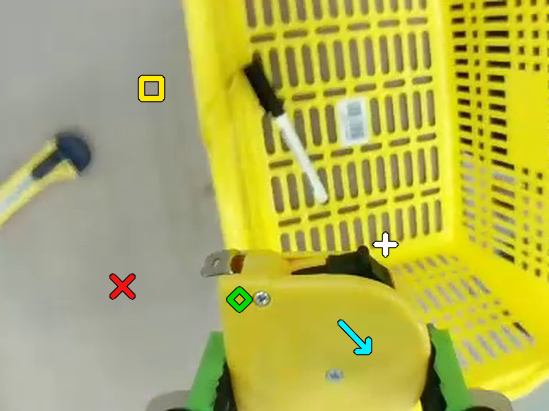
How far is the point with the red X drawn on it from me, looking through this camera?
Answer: 452 mm
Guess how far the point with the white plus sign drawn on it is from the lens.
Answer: 477 mm
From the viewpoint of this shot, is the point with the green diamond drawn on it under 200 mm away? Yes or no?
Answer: yes
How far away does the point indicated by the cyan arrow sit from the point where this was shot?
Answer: 119 mm
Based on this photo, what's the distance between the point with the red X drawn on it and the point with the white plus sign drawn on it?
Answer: 249 mm
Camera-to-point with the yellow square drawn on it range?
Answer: 407 mm
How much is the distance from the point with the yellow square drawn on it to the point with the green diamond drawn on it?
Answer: 328 mm
